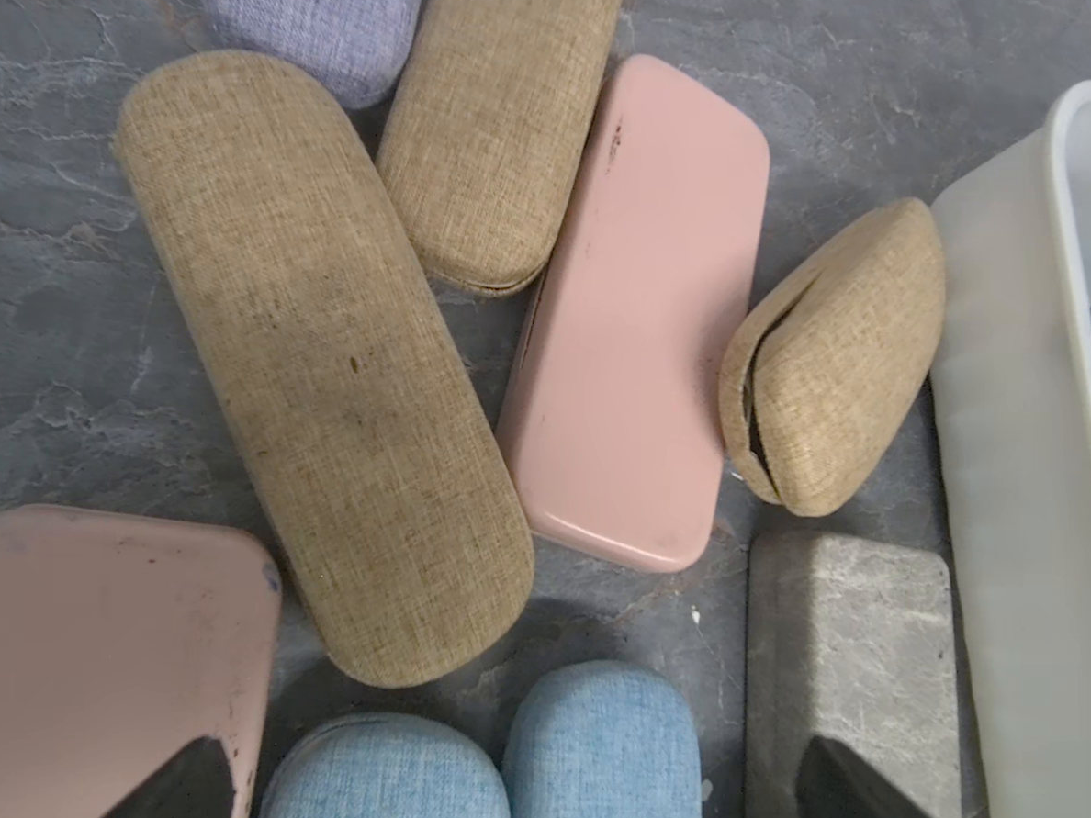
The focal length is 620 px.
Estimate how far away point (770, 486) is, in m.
0.187
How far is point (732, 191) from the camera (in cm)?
22.0
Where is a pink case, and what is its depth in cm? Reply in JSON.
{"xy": [612, 444], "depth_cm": 18.4}
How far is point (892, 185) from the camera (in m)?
0.303
